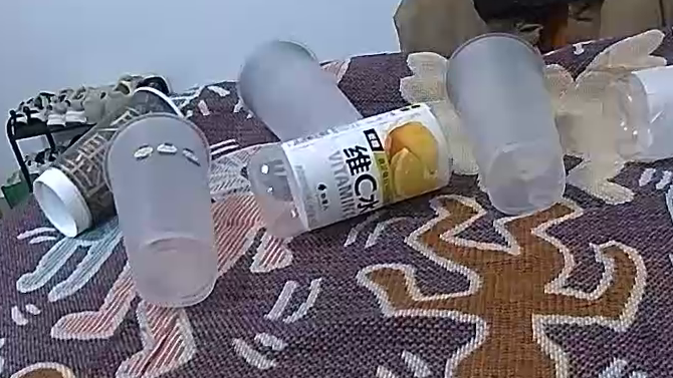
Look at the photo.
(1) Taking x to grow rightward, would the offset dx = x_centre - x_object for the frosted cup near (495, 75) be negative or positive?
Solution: negative
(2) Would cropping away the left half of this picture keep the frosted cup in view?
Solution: yes
